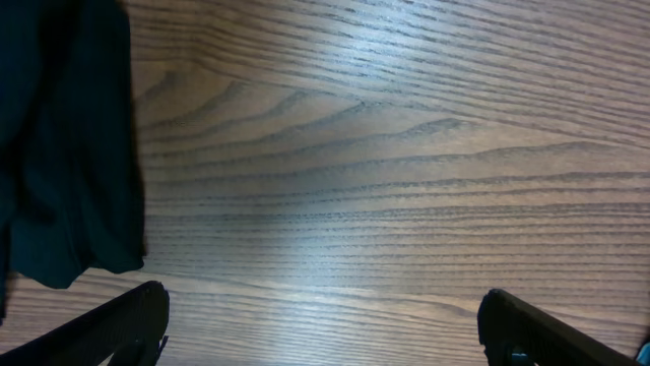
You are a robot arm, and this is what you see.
Before approaching the black garment at x=71, y=193, the arm must first move 4.6 inches to the left and 0.1 inches up.
The remaining forward travel before the fingers are even with the black garment at x=71, y=193 is 2.5 inches.
